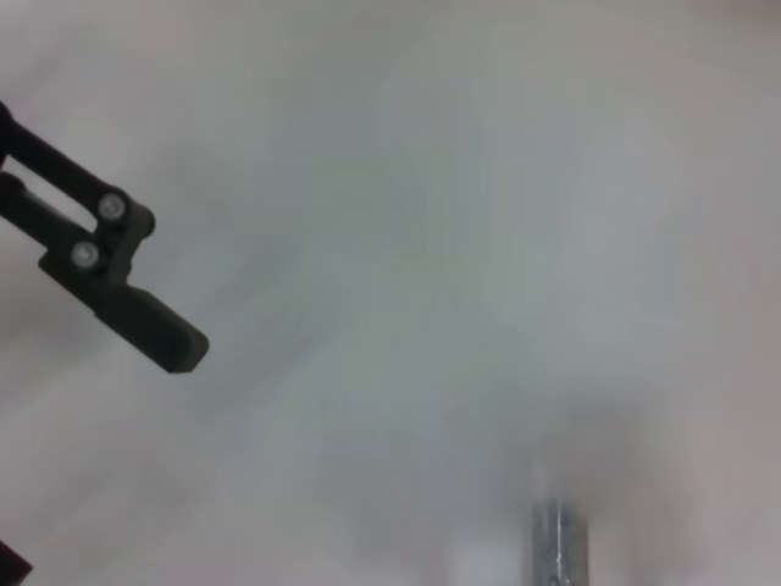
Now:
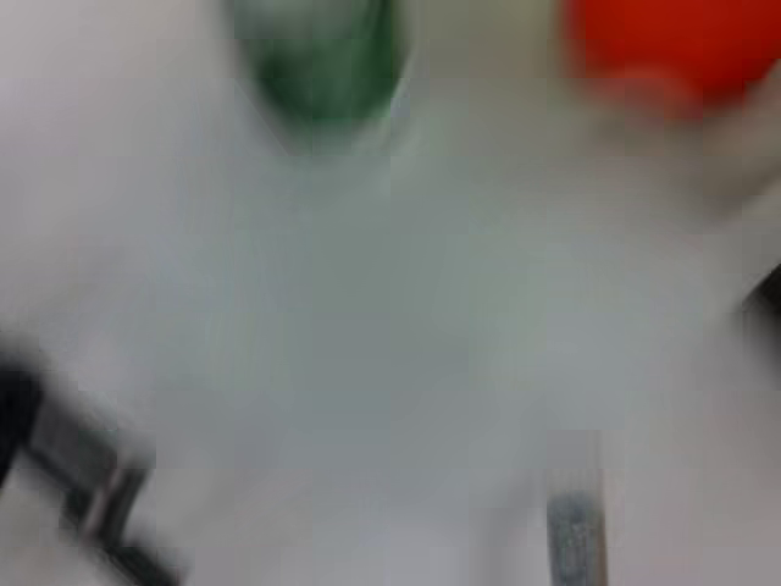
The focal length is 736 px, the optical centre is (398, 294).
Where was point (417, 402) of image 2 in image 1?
[437, 262]
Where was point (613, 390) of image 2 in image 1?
[662, 248]
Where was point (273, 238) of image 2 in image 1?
[270, 72]
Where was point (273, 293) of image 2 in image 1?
[271, 137]
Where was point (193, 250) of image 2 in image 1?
[176, 86]
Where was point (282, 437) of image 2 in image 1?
[284, 300]
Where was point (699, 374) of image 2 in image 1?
[763, 229]
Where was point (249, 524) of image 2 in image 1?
[249, 393]
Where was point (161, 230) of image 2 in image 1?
[138, 61]
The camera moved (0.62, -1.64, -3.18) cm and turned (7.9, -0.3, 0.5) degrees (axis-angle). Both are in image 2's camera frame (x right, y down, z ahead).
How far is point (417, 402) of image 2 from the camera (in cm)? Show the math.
In image 1: (437, 262)
Lens distortion: small
With the camera's turn undone = (437, 262) rotated by (-7.9, 0.3, -0.5) degrees = (441, 363)
Shift in y = 363 - 402 = -39 px
Pixels from centre = 363 - 294 = 69 px
Depth = (focal length * move down - pixels from centre * move ahead) / shift = (736 * (-1.64) - 69 * (-3.18)) / (-39) = (-1207.04 - (-219.42)) / (-39) = -987.62 / (-39) = 25.3 cm
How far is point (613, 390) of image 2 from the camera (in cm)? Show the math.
In image 1: (662, 248)
Lens distortion: small
With the camera's turn undone = (662, 248) rotated by (-7.9, 0.3, -0.5) degrees = (667, 347)
Shift in x = 667 - 613 = 54 px
Pixels from centre = 667 - 398 = 269 px
Depth = (focal length * move right - pixels from centre * move ahead) / shift = (736 * 0.62 - 269 * (-3.18)) / 54 = (456.32 - (-855.42)) / 54 = 1311.74 / 54 = 24.3 cm
